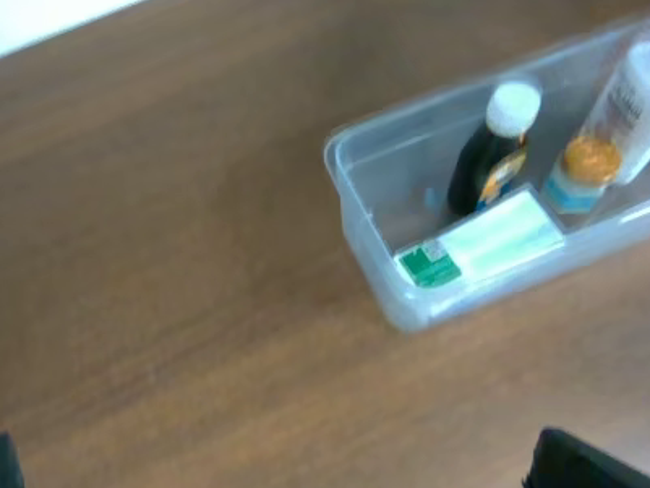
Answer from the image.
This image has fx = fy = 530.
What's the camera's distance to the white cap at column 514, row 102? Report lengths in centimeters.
approx. 34 centimeters

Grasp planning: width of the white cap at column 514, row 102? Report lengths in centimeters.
approx. 3 centimeters

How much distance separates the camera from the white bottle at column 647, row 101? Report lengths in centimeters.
approx. 36 centimeters

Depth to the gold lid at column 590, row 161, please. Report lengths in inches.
approx. 15 inches

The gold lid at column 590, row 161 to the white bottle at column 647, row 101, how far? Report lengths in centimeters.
approx. 5 centimeters

